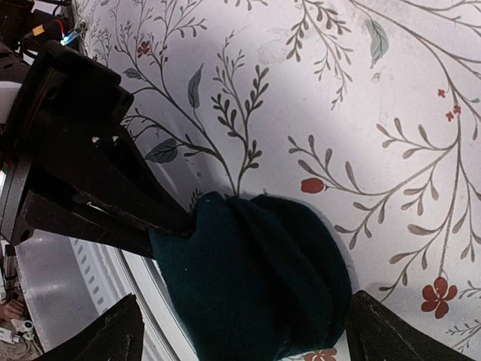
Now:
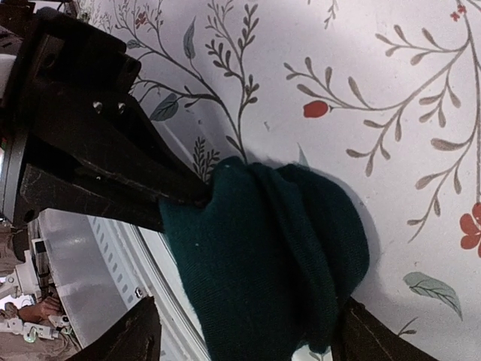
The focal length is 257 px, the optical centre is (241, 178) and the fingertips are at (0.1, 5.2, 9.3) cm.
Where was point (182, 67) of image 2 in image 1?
[184, 114]
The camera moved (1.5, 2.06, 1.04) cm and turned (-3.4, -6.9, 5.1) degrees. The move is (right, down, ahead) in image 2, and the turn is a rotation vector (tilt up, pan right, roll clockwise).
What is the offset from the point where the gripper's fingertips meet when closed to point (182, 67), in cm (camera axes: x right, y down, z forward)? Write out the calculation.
In image 1: (184, 114)
Lens distortion: too large to triangulate
Depth by eye ≈ 14.0 cm
Right of the camera ≈ -3.5 cm
Down from the camera ≈ -6.6 cm
From the fingertips = (right, down, depth) - fingertips = (-3.5, -6.6, 14.0) - (0.1, 5.2, 9.3) = (-3.6, -11.8, 4.7) cm
Between the fingers? no
